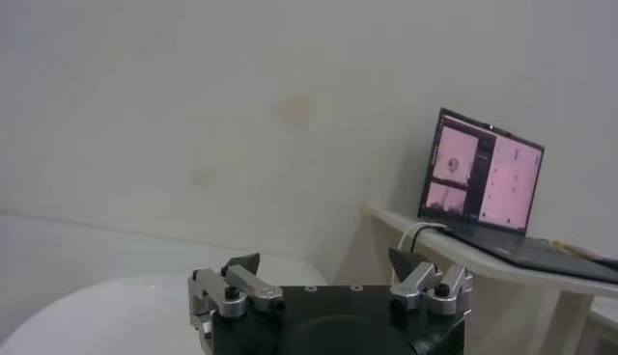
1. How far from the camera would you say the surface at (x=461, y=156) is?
74.0 cm
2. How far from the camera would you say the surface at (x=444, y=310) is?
15.3 cm
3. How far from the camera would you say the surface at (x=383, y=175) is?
77.3 cm
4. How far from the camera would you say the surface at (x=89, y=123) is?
59.4 cm
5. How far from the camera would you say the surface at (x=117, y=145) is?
61.6 cm
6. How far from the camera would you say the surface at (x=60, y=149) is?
59.1 cm
